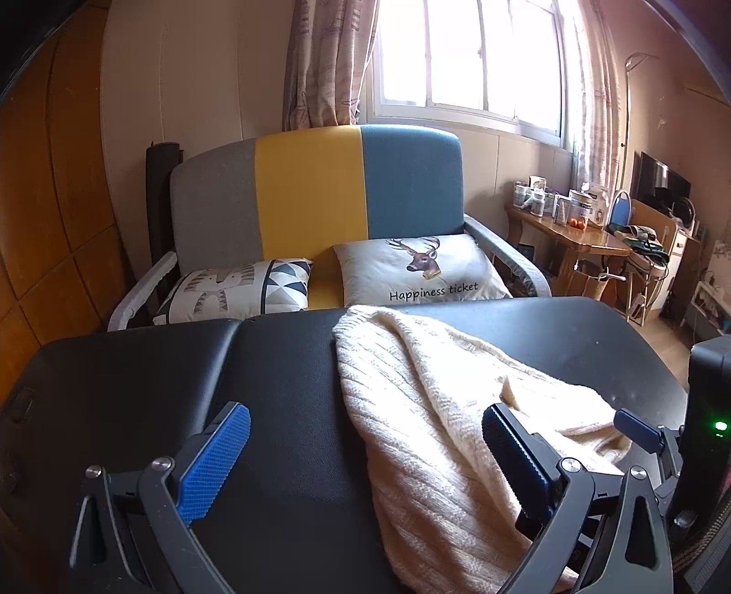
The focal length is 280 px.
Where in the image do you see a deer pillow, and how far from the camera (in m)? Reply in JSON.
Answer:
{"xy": [421, 269], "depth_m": 0.823}

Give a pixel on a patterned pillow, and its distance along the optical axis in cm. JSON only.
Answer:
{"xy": [242, 288], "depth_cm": 76.7}

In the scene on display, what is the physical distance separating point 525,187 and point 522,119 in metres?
0.443

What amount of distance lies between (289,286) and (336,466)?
60.8 centimetres

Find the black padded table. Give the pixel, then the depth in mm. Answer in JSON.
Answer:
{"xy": [274, 365], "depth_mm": 417}

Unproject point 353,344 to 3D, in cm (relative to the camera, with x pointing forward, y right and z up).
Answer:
(42.7, -1.7, -3.8)

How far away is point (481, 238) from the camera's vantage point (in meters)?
0.906

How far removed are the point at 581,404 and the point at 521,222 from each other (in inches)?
48.75

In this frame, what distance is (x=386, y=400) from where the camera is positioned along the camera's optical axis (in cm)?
33.5

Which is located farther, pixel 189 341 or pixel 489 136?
pixel 489 136

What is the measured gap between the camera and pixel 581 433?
0.256m

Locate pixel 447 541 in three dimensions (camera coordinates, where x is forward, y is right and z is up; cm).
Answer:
(16.8, 6.7, -18.0)

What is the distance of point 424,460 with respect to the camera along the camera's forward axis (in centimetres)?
23.4

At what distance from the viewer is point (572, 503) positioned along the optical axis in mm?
46

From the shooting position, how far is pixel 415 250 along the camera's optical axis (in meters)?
0.863

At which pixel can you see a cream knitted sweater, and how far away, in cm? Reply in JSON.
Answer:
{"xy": [411, 374], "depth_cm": 37.7}

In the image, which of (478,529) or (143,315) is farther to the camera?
(143,315)

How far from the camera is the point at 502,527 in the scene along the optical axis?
0.547 feet

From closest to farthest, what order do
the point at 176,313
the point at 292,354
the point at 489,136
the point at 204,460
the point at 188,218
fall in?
the point at 204,460 → the point at 292,354 → the point at 176,313 → the point at 188,218 → the point at 489,136

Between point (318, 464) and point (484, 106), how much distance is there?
1582 mm

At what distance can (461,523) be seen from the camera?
0.589 feet
